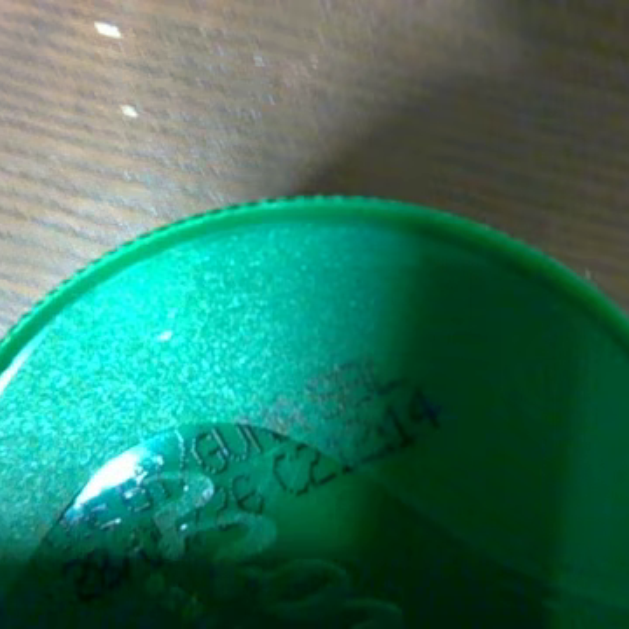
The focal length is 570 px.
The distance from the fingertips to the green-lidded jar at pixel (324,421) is 35mm.
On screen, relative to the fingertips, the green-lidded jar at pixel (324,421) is higher.
